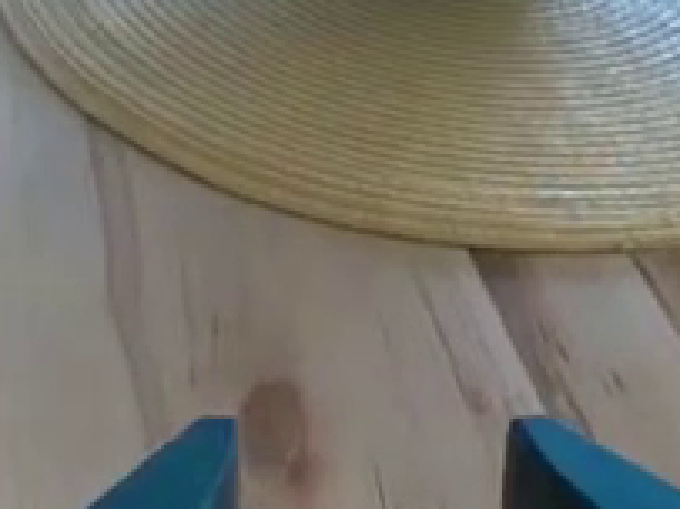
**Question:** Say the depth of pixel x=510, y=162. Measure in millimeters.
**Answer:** 324 mm.

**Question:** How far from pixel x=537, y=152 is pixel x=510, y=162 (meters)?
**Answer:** 0.010 m.

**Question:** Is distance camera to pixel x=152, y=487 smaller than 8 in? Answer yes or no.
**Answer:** Yes.

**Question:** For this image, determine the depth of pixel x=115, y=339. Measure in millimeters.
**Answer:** 264 mm.

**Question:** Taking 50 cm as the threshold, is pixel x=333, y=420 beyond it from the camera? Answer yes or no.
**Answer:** No.

